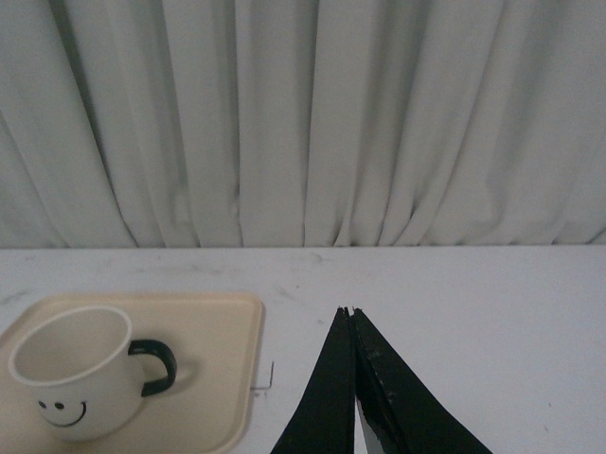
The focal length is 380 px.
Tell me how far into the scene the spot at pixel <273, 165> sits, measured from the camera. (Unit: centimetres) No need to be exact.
About 53cm
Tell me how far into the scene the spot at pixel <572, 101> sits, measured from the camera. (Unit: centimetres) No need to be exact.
About 48cm
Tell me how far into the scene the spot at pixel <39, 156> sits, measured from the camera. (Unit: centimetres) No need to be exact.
About 51cm
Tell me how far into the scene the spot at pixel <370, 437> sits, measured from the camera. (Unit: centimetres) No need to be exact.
About 8cm
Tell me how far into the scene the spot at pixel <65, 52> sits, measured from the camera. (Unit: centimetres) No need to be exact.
About 47cm
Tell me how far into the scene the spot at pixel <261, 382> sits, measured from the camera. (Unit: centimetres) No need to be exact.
About 40cm
